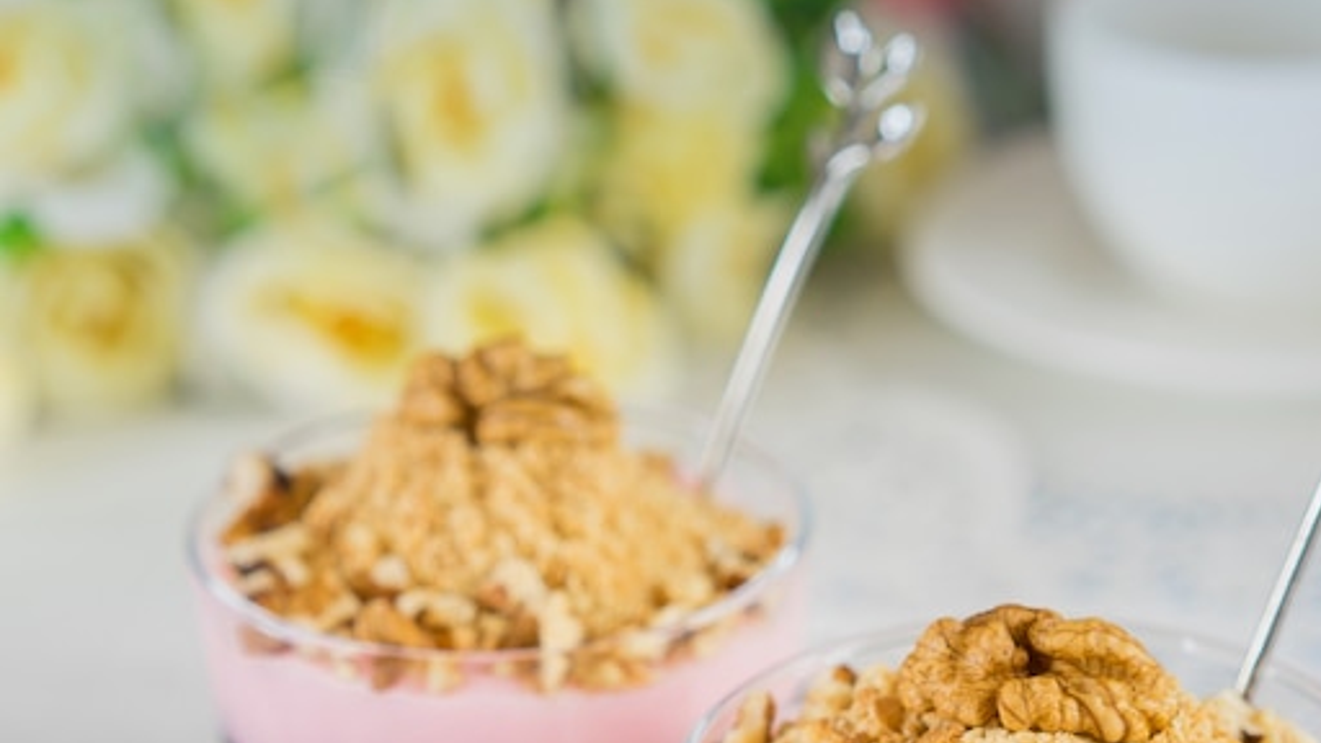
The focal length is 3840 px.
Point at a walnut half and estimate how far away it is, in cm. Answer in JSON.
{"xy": [1038, 677], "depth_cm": 45.8}
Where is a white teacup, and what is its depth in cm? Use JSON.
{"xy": [1286, 96], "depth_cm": 67.3}
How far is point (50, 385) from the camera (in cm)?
71.7
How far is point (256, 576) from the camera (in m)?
0.527
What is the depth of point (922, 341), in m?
0.751
